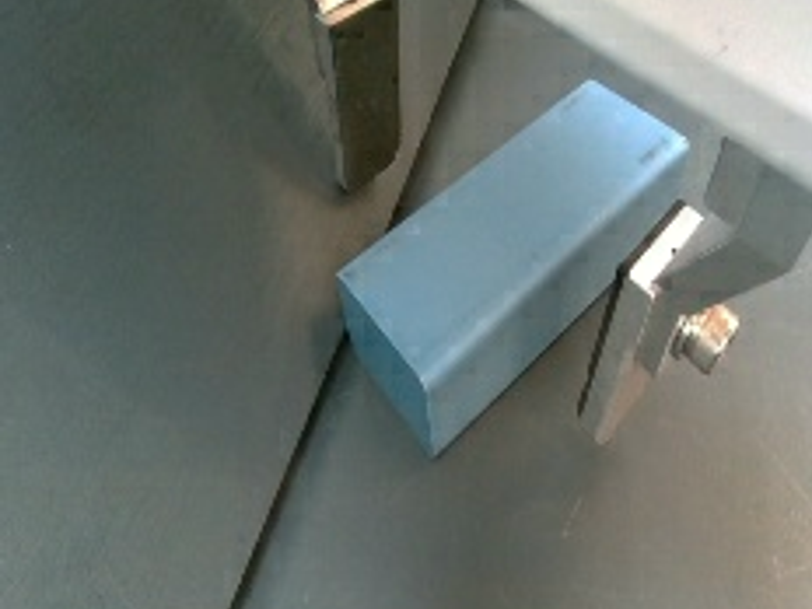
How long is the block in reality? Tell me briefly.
The true length of the block, not its pixel size, is 100 mm.
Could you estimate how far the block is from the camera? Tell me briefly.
The estimated depth of the block from the camera is 137 mm.
